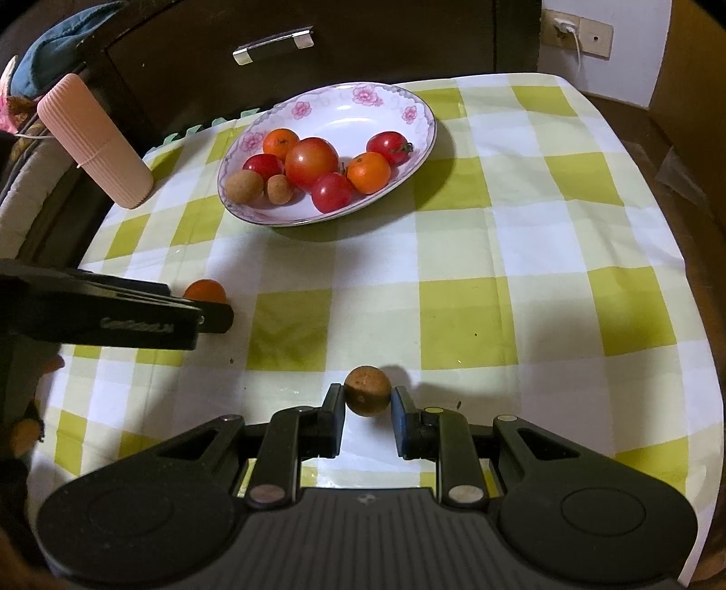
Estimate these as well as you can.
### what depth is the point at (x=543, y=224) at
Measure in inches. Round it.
8 in, roughly.

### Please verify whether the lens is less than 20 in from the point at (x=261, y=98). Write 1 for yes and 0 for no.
1

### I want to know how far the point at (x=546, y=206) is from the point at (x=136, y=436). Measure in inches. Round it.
14 in

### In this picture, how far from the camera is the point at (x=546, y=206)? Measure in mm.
Its depth is about 212 mm.

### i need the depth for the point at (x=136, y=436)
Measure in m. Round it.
Roughly 0.21 m from the viewpoint.

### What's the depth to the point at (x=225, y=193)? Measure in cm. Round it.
It's about 23 cm away.

